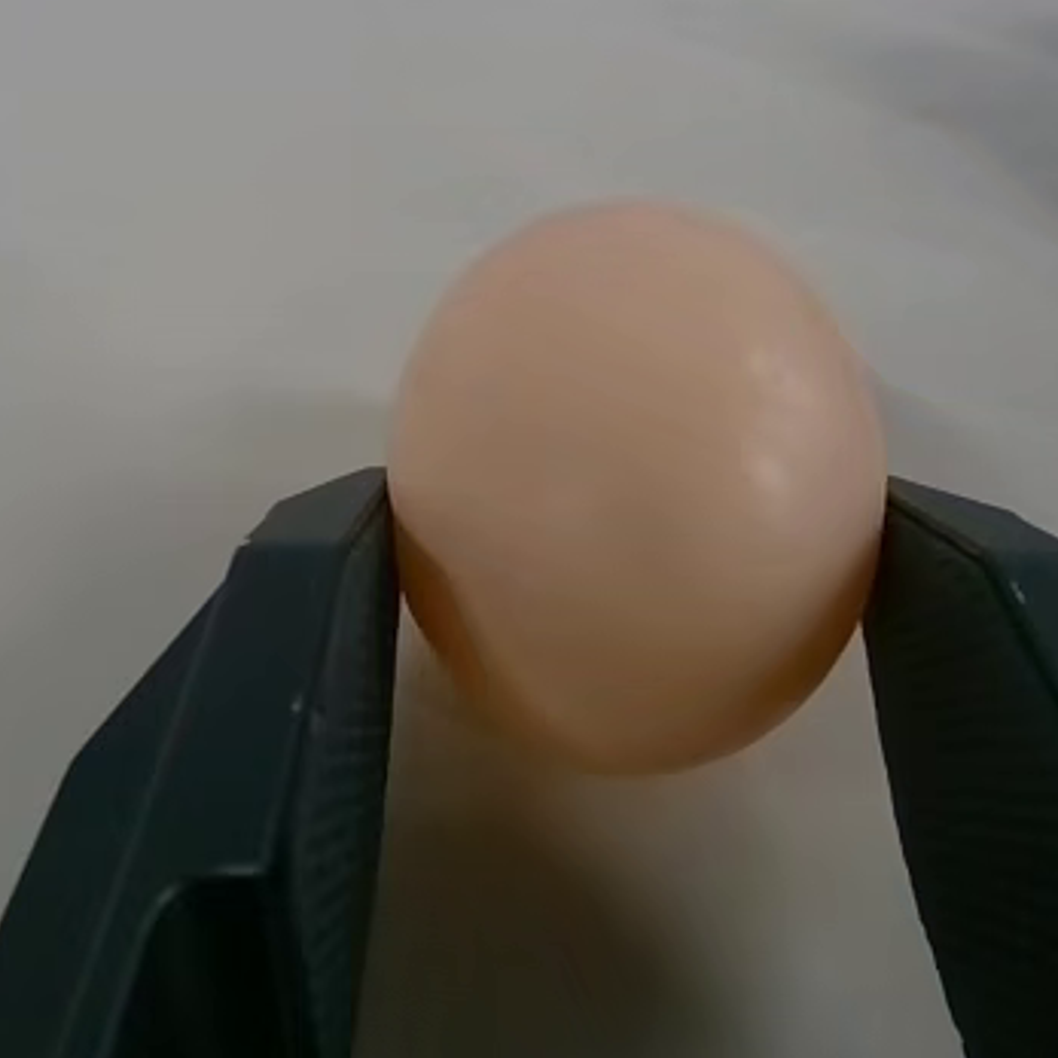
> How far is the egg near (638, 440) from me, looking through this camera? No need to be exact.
Along the camera's viewing axis, the egg near (638, 440) is 8 cm out.
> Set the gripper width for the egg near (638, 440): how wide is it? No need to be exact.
Measured across, the egg near (638, 440) comes to 4 cm.
